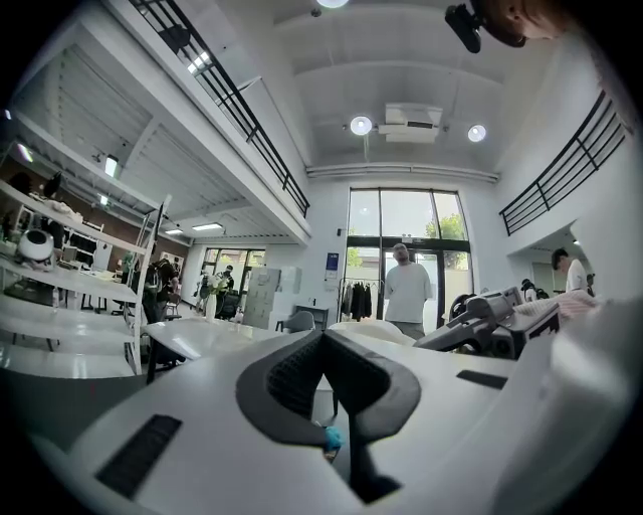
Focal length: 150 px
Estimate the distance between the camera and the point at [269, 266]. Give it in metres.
approx. 4.4 metres
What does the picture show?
A wide-angle view of a bright, high-ceilinged room with a few people, white tables and shelves, black railings above and tall windows at the back, with a dark gripper in the foreground.
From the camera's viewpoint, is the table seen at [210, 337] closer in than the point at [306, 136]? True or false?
true
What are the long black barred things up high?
They are railings along the upper level.
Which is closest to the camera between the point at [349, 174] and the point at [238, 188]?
the point at [238, 188]
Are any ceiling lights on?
Yes, several ceiling lights are on.
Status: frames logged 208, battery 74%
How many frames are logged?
208 frames
